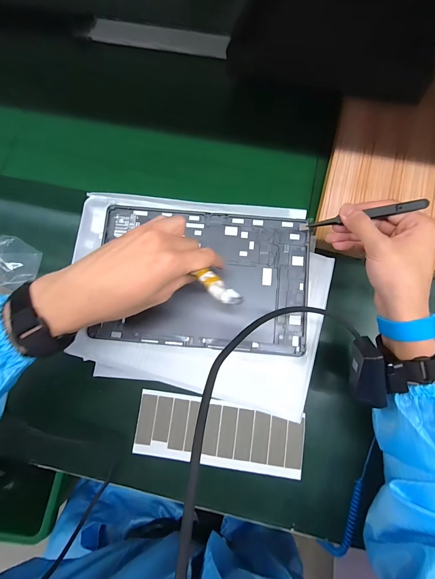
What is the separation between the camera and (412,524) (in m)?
0.291

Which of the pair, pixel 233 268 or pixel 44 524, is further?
pixel 44 524

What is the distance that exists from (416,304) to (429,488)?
0.183m

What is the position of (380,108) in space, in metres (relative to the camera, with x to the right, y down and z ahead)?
(0.242, -0.269, 0.434)

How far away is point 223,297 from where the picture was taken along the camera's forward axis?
24.1cm

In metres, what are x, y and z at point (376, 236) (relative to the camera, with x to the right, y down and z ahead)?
(0.151, -0.050, 0.277)

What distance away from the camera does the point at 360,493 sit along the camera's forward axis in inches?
14.02

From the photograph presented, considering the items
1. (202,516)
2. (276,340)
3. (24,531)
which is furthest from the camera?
(24,531)

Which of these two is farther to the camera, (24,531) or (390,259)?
(24,531)

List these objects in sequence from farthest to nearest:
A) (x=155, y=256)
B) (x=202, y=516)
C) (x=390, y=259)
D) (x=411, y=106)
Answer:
(x=202, y=516) > (x=411, y=106) > (x=390, y=259) > (x=155, y=256)

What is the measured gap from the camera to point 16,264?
1.271 feet

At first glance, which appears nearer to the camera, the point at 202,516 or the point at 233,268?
the point at 233,268

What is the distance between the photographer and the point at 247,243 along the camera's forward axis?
366 millimetres

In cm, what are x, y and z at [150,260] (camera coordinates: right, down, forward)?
(-5.4, -2.4, 23.6)

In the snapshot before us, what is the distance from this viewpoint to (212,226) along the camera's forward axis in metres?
0.369

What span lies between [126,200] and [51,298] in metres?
0.191

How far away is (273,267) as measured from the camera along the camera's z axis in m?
0.359

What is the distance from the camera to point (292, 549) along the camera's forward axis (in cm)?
46.9

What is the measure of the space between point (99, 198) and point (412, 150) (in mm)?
446

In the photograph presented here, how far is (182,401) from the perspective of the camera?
395 millimetres

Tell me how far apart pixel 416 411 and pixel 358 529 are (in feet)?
0.580

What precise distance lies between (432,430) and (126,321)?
335 mm

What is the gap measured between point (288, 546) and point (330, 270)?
0.447m
